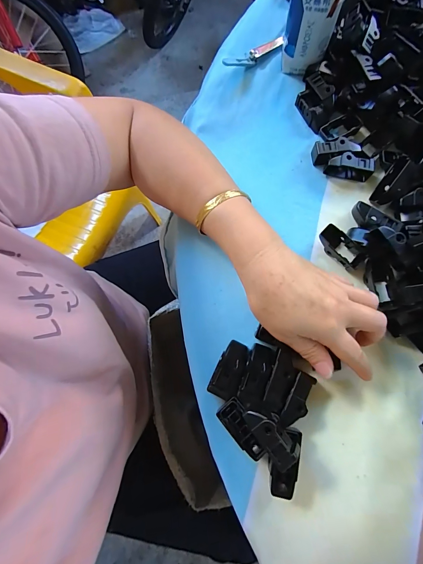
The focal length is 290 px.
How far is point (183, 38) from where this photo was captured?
1.400 metres

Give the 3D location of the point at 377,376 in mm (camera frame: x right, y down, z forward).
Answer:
(156, 87, 266)

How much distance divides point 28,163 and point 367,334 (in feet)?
0.967

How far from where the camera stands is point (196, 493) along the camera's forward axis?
0.432 m

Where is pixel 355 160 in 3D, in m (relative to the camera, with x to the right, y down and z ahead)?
(0.153, -0.128, 0.282)

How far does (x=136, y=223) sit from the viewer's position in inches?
46.62

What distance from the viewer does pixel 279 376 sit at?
0.255m

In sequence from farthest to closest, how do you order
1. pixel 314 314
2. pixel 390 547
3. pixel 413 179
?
pixel 413 179 → pixel 390 547 → pixel 314 314

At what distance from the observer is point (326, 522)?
252 mm

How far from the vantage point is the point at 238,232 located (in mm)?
227

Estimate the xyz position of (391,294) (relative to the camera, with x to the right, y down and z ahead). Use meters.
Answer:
(0.179, 0.011, 0.273)

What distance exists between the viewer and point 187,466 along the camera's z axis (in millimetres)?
461

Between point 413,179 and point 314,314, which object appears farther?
point 413,179

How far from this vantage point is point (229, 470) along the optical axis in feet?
0.879

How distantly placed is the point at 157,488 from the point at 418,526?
1.172 feet

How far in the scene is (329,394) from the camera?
0.268m

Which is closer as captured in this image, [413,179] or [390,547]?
[390,547]

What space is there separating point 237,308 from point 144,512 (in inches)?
14.53

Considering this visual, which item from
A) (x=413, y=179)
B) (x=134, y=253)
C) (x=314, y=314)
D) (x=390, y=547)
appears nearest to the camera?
(x=314, y=314)

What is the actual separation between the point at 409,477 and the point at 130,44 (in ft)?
6.381

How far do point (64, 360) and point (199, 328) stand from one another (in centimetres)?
11.7

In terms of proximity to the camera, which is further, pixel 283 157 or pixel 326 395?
pixel 283 157

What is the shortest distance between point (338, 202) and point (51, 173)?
0.888 ft
